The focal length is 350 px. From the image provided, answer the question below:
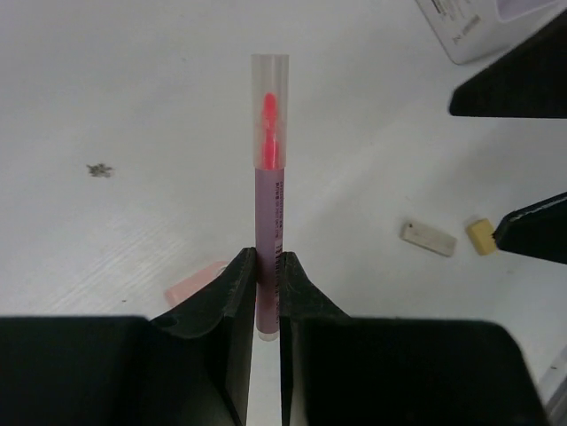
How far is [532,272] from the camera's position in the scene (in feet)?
1.19

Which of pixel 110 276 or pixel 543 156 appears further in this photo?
pixel 543 156

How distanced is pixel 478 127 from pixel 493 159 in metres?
0.04

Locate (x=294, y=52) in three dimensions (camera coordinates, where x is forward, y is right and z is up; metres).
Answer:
(0.373, 0.016, 0.179)

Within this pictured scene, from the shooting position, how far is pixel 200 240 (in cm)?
32.2

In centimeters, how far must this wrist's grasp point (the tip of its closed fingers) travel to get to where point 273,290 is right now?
1.5

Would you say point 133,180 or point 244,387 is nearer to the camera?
point 244,387

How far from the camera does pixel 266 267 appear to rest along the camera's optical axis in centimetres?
13.9

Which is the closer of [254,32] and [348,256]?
[348,256]

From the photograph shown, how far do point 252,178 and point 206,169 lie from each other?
4.5cm

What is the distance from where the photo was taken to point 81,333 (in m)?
0.03

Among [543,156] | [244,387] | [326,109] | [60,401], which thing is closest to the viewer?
[60,401]

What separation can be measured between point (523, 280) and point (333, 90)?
0.928ft

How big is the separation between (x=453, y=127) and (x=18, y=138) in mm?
441

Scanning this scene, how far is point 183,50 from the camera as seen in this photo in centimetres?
35.6

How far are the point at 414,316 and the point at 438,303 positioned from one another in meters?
0.03

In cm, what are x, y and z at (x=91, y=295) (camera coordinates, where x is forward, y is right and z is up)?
(30.0, -16.5, -6.7)

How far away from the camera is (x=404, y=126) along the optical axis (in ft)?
1.23

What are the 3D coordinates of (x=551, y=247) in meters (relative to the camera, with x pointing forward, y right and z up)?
(0.107, 0.085, -0.009)

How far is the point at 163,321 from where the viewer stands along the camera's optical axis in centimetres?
7.3

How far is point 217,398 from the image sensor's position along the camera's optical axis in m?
0.07

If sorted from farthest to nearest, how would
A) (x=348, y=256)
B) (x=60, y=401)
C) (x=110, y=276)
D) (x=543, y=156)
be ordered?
1. (x=543, y=156)
2. (x=348, y=256)
3. (x=110, y=276)
4. (x=60, y=401)

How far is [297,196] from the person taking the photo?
34.3cm

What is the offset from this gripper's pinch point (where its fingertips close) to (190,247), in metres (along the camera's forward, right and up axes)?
(0.170, -0.077, -0.010)

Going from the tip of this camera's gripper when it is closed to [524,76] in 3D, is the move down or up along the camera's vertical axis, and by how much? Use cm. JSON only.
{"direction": "up", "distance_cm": 8.4}

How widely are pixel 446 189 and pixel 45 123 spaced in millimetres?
406

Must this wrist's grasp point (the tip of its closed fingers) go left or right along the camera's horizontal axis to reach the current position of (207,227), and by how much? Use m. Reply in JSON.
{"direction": "left", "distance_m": 0.062}
